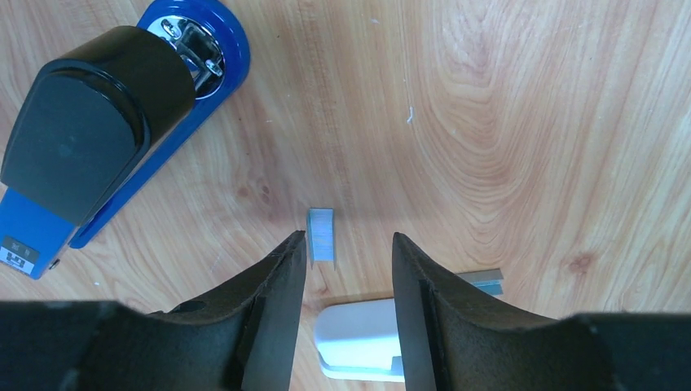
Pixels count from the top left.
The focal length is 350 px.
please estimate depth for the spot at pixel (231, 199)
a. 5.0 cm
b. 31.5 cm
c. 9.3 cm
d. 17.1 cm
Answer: d.
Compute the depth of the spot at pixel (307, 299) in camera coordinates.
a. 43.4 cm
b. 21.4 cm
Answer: b.
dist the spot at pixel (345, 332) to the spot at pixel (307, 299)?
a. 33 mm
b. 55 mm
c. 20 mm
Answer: a.
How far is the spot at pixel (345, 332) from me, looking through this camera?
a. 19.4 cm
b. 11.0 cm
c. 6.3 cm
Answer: a.
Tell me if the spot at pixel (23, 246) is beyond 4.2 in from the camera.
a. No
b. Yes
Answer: b.
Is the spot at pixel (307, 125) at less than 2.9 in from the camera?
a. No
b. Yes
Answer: a.
